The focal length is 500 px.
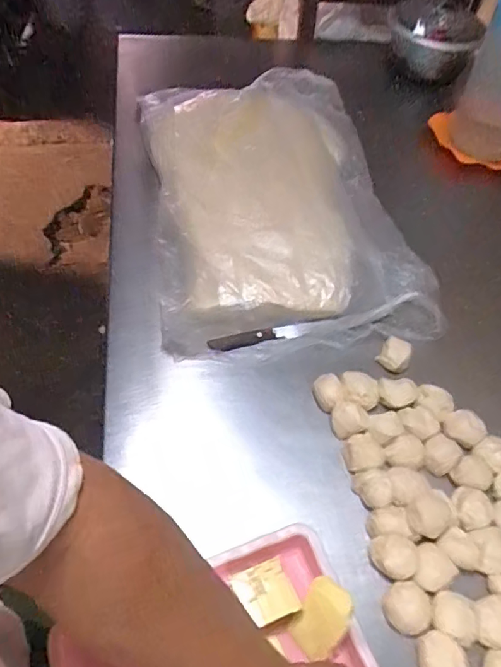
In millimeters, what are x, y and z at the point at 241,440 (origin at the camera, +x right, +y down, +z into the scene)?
(-11, 135, 628)

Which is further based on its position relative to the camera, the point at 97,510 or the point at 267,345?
the point at 267,345

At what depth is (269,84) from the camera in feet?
3.06

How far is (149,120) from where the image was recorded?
0.94 metres

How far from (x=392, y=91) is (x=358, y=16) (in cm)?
37.1

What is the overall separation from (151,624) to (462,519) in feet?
1.31

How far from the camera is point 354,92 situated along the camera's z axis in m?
1.07

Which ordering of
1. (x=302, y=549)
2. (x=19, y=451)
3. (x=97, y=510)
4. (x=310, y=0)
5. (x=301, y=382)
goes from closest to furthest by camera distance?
(x=19, y=451) → (x=97, y=510) → (x=302, y=549) → (x=301, y=382) → (x=310, y=0)

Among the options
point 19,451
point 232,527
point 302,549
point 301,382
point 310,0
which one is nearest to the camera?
point 19,451

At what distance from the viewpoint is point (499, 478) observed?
1.949 ft

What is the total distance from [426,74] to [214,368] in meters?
0.79

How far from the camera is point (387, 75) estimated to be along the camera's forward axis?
1032mm

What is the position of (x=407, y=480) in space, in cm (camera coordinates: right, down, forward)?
(18.5, 17.3, 58.6)

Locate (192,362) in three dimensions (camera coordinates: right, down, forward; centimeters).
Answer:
(-7.7, 3.9, 66.4)

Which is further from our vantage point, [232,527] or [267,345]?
[267,345]

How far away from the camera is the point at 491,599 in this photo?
0.52 m

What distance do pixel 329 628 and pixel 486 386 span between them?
39.0 centimetres

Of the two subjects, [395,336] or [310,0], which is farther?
[310,0]

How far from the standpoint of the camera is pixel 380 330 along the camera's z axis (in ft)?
2.31

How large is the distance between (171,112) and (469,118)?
0.55 m

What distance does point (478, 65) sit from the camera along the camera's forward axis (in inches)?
34.77

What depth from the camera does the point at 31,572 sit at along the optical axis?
259mm

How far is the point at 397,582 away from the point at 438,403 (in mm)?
222
